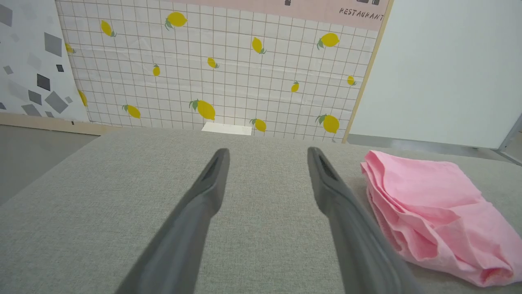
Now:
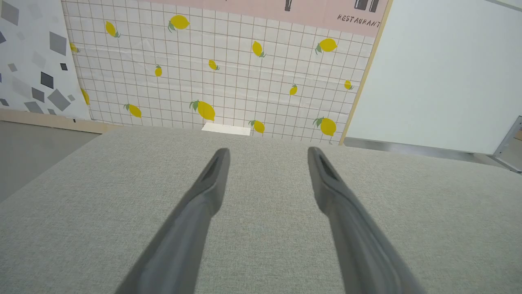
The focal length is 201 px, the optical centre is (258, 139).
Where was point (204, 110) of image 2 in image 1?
[204, 110]
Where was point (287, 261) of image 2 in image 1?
[297, 275]
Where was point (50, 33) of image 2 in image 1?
[45, 34]
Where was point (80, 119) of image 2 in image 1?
[78, 121]
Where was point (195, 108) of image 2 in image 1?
[194, 108]
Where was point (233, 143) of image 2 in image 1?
[234, 144]
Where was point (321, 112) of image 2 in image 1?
[324, 109]
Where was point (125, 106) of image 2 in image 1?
[124, 107]
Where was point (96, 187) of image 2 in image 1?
[91, 195]
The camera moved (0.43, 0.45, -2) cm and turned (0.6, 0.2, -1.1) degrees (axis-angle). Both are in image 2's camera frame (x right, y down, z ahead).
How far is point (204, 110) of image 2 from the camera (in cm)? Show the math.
In image 1: (204, 110)
Lens distortion: small
Corrected for the turn = (204, 110) rotated by (-0.6, -0.2, 1.1) degrees = (204, 111)
Parallax in y = 111 - 110 = 1 px, too small to triangulate
Depth by eye: about 96.7 cm
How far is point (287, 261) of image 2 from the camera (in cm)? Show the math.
In image 1: (297, 275)
Lens distortion: small
Corrected for the turn = (297, 275) rotated by (-0.6, -0.2, 1.1) degrees = (294, 279)
Parallax in y = 279 - 261 = 18 px
Pixels from centre = 279 - 139 = 140 px
Depth = (focal length * move down - pixels from centre * move ahead) / parallax = (201 * 0.45 - 140 * (-2)) / 18 = (90.45 - (-280)) / 18 = 370.45 / 18 = 20.6 cm
